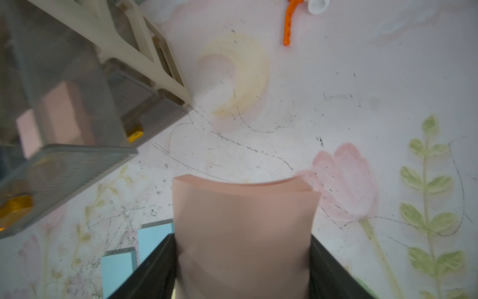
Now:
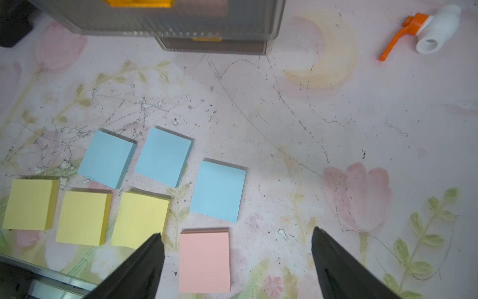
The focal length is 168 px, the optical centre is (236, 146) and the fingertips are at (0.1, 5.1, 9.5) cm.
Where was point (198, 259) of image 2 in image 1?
out of view
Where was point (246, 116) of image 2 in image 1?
[203, 172]
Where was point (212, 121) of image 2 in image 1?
[179, 193]
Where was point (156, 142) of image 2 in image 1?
[146, 240]
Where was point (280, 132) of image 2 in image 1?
[237, 168]
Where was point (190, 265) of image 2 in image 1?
out of view
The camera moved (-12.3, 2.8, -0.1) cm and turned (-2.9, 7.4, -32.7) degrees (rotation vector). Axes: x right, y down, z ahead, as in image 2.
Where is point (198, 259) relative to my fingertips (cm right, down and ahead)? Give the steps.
In image 1: out of view, so can't triangulate
Depth by eye ≈ 25.3 cm
Right of the camera ≈ -5.7 cm
Down from the camera ≈ 15.9 cm
Offset = (right, down, depth) - fingertips = (-5.7, 15.9, 25.3) - (0.1, 5.1, 9.5) = (-5.8, 10.8, 15.8) cm
If I closed now, would that point be between the fingertips? no
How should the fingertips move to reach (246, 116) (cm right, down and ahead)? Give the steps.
In image 1: (203, 172)
Lens distortion: small
With the camera's turn undone = (203, 172) rotated by (2.9, -7.4, 32.7) degrees = (174, 136)
Disparity in x = 174 - 246 = -72 px
Pixels from centre = 174 - 236 = -62 px
Depth = (focal length * move right - pixels from centre * move ahead) / disparity = (168 * (-12.3) - (-62) * (-0.1)) / (-72) = (-2066.4 - 6.2) / (-72) = -2072.6 / (-72) = 28.8 cm
Right of the camera ≈ 1.7 cm
Down from the camera ≈ -4.8 cm
Offset = (right, down, depth) - fingertips = (1.7, -4.8, 28.8) - (0.1, 5.1, 9.5) = (1.6, -9.9, 19.3) cm
If I closed now, would that point be between the fingertips? no
